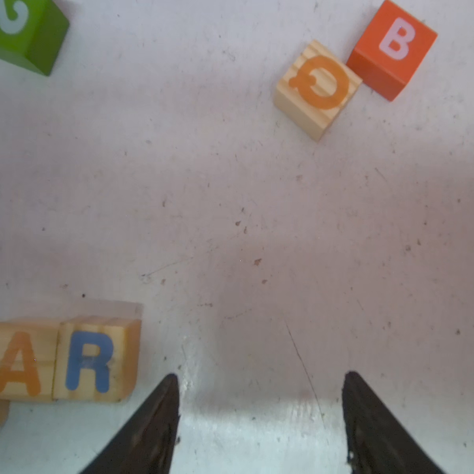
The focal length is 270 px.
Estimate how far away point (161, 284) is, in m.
0.133
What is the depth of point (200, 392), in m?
0.130
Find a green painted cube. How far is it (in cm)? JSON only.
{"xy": [17, 28], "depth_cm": 12.6}
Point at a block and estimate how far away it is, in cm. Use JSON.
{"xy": [318, 86], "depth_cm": 12.5}
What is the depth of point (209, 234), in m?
0.134
